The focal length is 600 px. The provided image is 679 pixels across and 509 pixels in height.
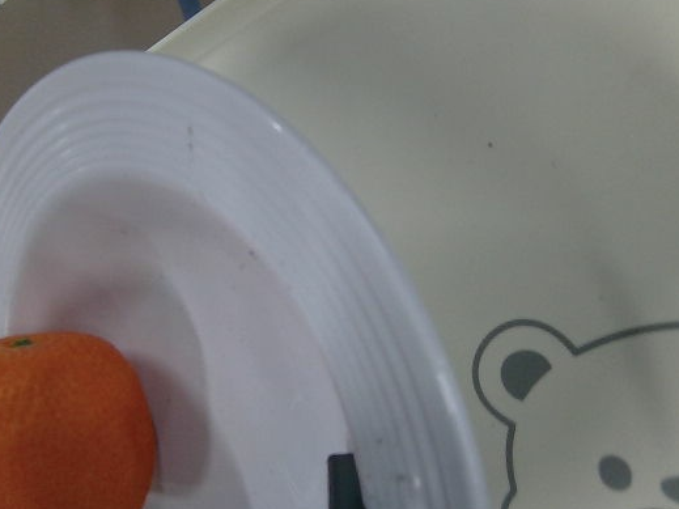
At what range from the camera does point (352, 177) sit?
226 mm

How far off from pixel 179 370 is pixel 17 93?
9.46 inches

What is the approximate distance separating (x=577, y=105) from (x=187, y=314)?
13.3 cm

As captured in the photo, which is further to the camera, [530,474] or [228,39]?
[228,39]

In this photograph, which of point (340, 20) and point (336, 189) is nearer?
point (336, 189)

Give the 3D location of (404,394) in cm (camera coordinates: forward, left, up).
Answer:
(11.4, -1.2, -2.6)

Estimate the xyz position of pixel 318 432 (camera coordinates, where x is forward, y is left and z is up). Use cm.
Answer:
(14.7, 0.5, -4.4)

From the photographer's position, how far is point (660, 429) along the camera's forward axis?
0.176 m

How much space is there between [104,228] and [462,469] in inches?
4.80

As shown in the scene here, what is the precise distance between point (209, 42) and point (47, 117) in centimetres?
11.0

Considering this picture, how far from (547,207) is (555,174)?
0.010 metres

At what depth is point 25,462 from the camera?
0.157m

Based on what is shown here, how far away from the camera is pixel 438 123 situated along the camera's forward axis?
0.684 feet

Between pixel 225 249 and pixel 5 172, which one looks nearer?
pixel 225 249

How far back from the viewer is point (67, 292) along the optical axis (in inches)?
7.76

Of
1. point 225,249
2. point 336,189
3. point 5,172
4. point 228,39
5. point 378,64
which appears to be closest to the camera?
point 336,189

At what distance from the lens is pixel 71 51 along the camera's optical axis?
313mm

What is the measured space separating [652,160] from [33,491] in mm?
194

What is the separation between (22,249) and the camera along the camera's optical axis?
19.0cm

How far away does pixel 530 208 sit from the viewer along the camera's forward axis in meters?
0.194

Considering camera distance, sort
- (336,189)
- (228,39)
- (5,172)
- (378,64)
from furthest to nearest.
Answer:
(228,39) > (378,64) > (5,172) > (336,189)

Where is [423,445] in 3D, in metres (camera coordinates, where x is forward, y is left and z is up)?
(0.112, -0.016, -0.036)

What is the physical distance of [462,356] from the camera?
8.11 inches
